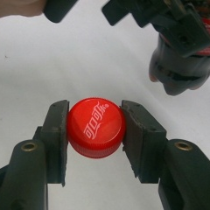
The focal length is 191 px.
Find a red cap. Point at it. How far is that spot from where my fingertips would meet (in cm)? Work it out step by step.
Where the fingertips would meet: pixel (92, 115), depth ≈ 11.2 cm
Red cap: pixel (95, 127), depth ≈ 8.5 cm
Ahead = object depth - fingertip depth = 8.5 - 11.2 = -2.7 cm
Right of the fingertips ≈ -0.1 cm
Down from the fingertips ≈ 0.3 cm
Total distance = sqrt(ahead^2 + right^2 + down^2) = sqrt((-2.7)^2 + (-0.1)^2 + 0.3^2) = 2.7 cm
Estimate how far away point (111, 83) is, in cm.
30.7
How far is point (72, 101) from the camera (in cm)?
29.6
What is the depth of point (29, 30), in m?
0.392
